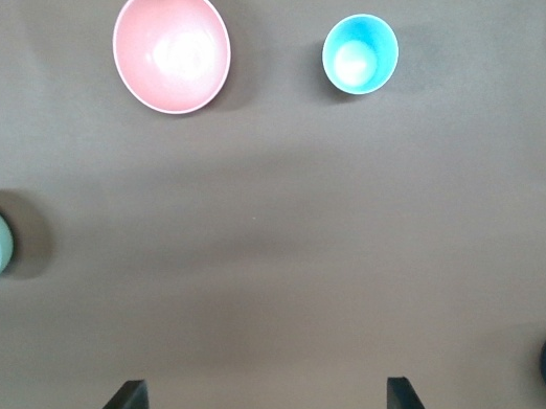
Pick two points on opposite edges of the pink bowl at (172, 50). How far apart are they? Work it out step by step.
Real size ≈ 13.4 cm
Edges: (113, 48), (229, 48)
Size in the image = 229 - 113 = 116 px
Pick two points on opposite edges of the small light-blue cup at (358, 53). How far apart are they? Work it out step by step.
Real size ≈ 8.5 cm
Edges: (322, 53), (397, 53)
Size in the image = 397 - 322 = 75 px
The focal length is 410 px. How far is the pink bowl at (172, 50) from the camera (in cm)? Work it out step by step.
Depth = focal length · real size / size in the image = 410 · 13.4 / 116 = 47.4 cm
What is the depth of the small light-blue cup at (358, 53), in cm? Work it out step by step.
Depth = focal length · real size / size in the image = 410 · 8.5 / 75 = 46.5 cm
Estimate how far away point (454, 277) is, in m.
0.561
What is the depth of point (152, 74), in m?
0.497
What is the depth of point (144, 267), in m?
0.597
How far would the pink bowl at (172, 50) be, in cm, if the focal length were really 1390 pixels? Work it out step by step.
Depth = focal length · real size / size in the image = 1390 · 13.4 / 116 = 160.6 cm
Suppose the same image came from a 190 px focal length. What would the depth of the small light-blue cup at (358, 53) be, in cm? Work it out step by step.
Depth = focal length · real size / size in the image = 190 · 8.5 / 75 = 21.5 cm
